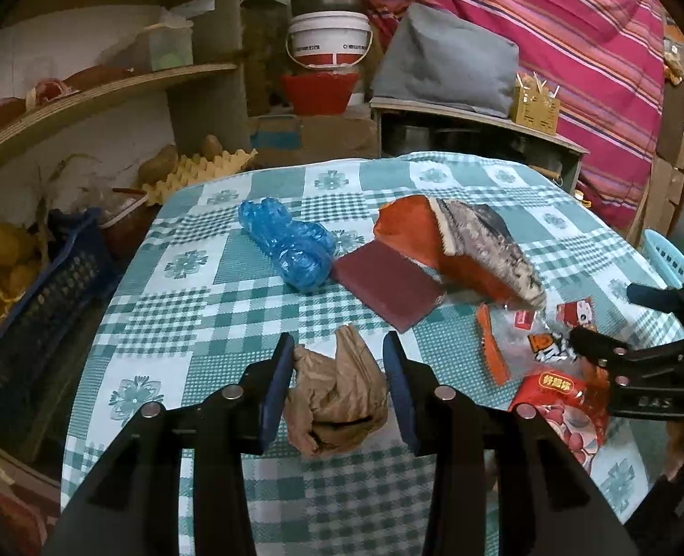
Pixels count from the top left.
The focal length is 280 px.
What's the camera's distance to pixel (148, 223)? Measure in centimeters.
Somewhere near 40.7 centimeters.
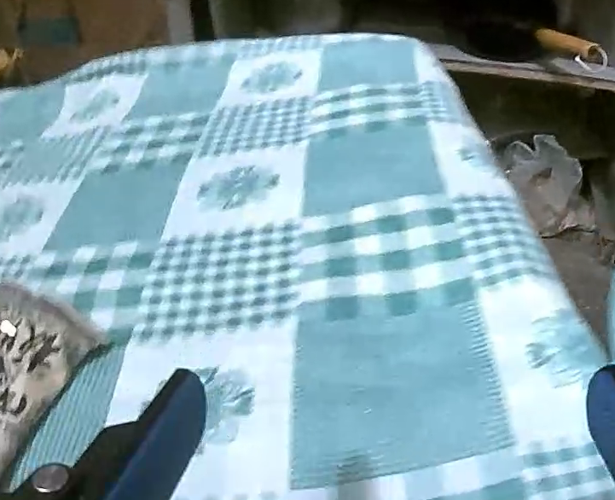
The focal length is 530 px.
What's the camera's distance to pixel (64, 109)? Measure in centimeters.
Somewhere near 42.6 centimeters.
